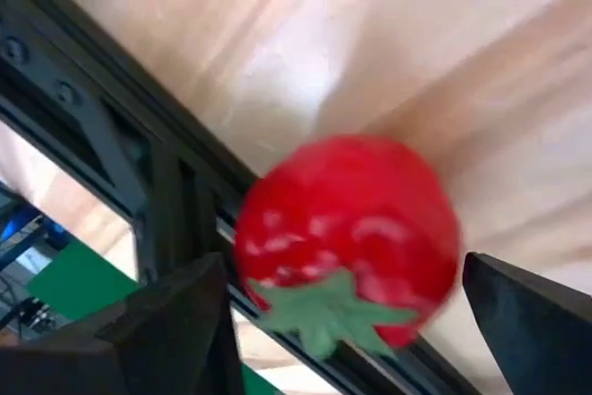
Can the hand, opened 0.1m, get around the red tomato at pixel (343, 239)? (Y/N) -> Y
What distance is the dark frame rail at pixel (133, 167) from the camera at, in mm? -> 132mm
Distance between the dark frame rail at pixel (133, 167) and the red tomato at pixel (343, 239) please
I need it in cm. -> 8.8cm
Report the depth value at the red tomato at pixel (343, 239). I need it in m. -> 0.088m
